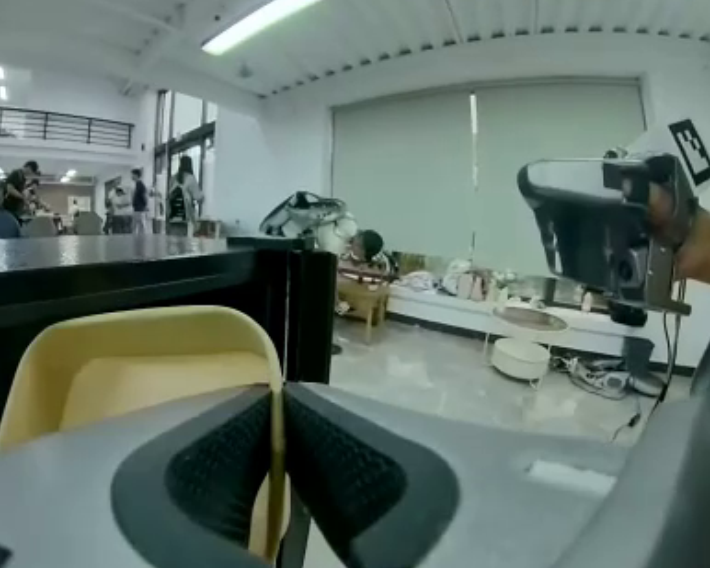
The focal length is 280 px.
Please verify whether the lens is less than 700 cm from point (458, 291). Yes
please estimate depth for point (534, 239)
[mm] 2692
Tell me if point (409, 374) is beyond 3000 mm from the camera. No
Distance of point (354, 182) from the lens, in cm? 335.2
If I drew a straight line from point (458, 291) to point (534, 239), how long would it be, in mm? 910
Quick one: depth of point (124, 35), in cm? 135.2
